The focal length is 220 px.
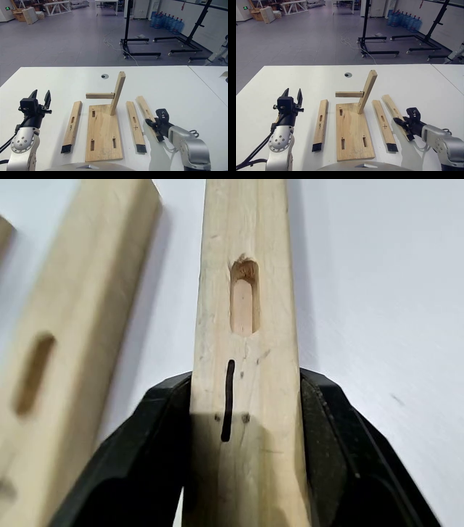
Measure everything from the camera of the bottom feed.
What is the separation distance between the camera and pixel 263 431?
7.7 centimetres

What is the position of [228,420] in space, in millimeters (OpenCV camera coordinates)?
(-4, 21, 79)

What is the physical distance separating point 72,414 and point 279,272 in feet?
0.374

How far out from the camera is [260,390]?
0.265 feet

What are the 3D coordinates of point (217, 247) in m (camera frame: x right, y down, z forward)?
(-0.011, -0.055, 0.104)

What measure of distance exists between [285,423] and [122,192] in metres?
0.164

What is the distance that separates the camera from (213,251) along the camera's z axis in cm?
10.3

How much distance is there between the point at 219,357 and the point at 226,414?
0.073 ft

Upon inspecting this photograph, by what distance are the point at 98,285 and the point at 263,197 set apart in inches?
3.77

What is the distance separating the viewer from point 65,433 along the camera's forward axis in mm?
99

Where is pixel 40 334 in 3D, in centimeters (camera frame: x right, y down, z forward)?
(-10.3, -1.5, 11.3)

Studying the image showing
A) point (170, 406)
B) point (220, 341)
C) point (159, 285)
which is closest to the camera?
point (170, 406)

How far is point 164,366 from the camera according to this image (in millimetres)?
123

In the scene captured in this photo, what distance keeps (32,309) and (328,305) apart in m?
0.159

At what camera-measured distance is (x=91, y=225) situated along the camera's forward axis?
12.9cm

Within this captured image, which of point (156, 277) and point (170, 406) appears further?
point (156, 277)

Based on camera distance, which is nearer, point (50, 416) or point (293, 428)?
point (293, 428)

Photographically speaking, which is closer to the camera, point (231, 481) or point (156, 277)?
point (231, 481)

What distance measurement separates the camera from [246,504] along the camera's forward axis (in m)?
0.071

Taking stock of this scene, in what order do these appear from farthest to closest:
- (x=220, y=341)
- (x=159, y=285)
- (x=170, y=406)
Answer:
(x=159, y=285), (x=220, y=341), (x=170, y=406)

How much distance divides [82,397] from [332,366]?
0.121 m

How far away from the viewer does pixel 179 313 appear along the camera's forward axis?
0.131 metres

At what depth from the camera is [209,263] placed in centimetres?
10.2
